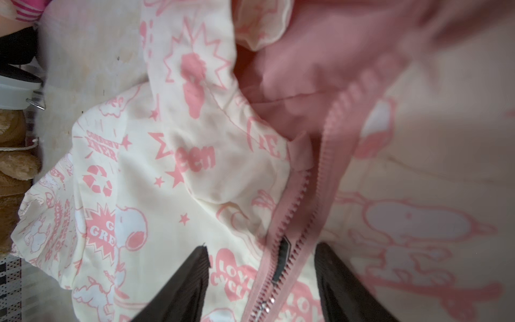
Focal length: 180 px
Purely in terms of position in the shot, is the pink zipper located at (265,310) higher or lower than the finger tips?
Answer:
lower
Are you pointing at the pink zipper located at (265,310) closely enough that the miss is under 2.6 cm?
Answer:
no
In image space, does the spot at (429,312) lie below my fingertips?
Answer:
yes
